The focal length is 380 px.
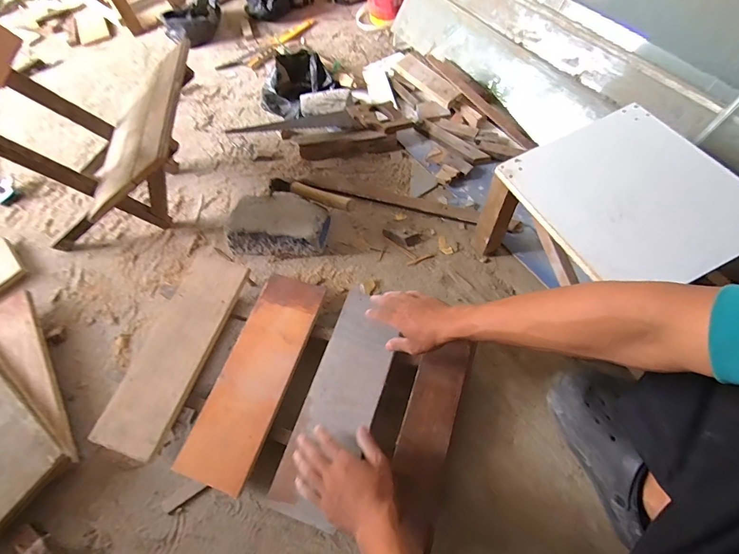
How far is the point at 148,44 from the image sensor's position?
126.2cm

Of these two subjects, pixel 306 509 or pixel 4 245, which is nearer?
pixel 306 509

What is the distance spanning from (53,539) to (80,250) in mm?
570

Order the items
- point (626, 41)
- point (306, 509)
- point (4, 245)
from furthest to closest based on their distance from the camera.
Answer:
1. point (4, 245)
2. point (626, 41)
3. point (306, 509)

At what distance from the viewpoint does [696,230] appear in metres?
0.528

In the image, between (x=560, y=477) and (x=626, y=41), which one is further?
(x=626, y=41)

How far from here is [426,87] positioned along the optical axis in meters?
0.962

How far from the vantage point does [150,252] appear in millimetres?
838

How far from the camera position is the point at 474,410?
0.626 m

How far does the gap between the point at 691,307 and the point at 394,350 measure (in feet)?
1.284

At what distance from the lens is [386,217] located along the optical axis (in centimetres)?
84.0

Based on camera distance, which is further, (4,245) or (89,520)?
(4,245)

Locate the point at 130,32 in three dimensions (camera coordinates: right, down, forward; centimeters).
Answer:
(-84.7, -86.8, 133.2)

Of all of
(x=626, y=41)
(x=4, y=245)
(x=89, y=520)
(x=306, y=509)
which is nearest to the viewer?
(x=306, y=509)

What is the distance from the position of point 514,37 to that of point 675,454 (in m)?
0.919

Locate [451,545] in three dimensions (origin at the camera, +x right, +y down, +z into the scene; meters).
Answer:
(0.116, 0.381, 0.533)

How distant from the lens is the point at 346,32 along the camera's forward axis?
1190 mm

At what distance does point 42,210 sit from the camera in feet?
3.022

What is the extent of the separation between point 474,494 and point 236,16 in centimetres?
151.1

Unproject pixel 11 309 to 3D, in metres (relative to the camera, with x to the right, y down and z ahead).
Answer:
(-0.716, 0.064, 0.752)

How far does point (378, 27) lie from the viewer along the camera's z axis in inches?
47.00

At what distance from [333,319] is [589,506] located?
1.653 ft

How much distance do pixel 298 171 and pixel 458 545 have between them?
0.806 m
